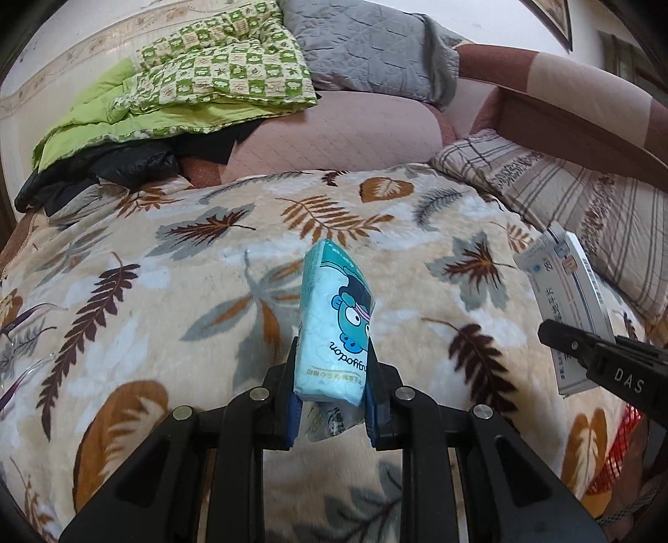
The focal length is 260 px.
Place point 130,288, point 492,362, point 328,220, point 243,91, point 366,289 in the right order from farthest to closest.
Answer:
point 243,91 > point 328,220 > point 130,288 > point 492,362 > point 366,289

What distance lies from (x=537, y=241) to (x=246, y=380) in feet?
0.78

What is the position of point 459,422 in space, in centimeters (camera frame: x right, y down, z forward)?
(4.0, 4.6, 6.4)

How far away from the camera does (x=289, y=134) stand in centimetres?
50.3

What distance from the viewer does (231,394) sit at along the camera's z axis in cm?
15.6

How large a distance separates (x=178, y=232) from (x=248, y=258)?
0.461 feet

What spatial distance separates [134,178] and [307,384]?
507 mm

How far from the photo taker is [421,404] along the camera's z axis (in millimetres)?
72

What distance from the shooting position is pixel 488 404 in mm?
155

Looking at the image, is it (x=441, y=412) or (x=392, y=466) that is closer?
(x=441, y=412)

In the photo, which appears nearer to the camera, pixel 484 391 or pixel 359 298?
pixel 359 298

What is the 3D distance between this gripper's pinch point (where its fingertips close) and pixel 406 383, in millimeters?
83

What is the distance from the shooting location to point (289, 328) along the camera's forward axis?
0.21 metres

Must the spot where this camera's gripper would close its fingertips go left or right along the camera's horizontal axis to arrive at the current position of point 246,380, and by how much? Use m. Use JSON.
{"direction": "left", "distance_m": 0.062}

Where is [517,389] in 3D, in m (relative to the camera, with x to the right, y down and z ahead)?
(0.157, 0.095, 0.161)

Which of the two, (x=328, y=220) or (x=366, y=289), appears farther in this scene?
(x=328, y=220)

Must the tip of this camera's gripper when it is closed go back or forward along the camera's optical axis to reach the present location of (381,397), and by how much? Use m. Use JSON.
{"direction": "back", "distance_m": 0.054}

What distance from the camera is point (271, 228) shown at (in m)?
0.32

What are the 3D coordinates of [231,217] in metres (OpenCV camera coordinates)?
(-0.147, -0.088, 0.347)

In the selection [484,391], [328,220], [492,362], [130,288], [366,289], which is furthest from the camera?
[328,220]

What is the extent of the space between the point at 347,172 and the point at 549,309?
510mm

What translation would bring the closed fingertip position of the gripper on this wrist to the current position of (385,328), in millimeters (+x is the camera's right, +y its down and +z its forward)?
(46, 9, 87)

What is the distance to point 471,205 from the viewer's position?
0.44 meters

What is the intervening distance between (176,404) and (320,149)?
561 mm

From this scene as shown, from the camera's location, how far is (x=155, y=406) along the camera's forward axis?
13.4 centimetres

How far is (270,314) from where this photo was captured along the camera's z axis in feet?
0.71

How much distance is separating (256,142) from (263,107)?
0.08 metres
